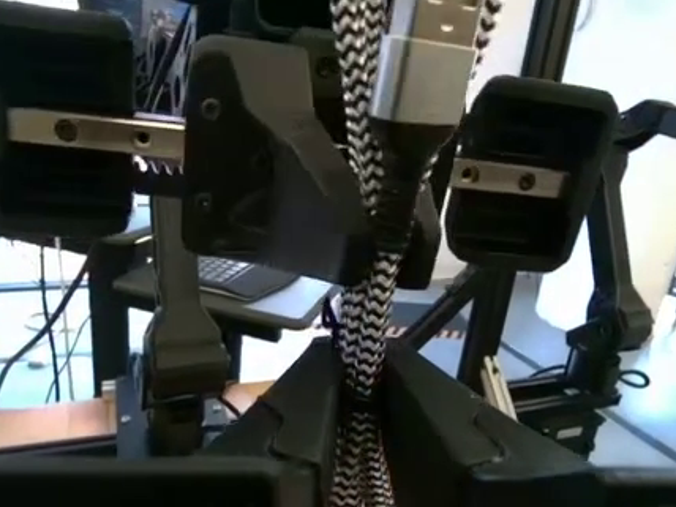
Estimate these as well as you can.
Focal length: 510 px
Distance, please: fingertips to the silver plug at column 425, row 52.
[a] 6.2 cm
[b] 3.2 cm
a
